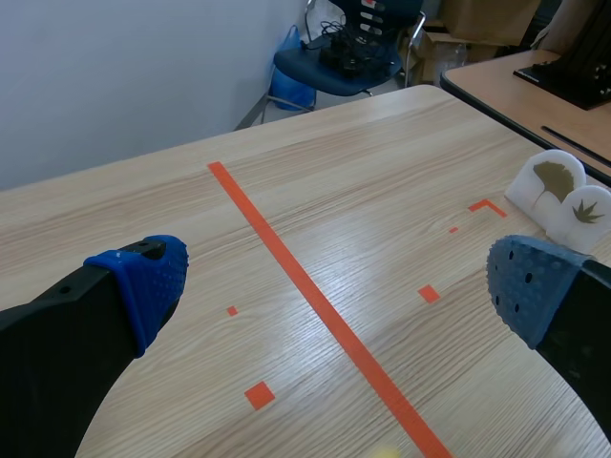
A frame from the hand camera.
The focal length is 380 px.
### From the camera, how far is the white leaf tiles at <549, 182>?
0.500 m

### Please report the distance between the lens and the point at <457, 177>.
0.585 m

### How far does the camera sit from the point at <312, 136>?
0.621 m

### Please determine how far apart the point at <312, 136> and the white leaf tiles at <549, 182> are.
0.351 m

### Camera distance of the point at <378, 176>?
0.565 m

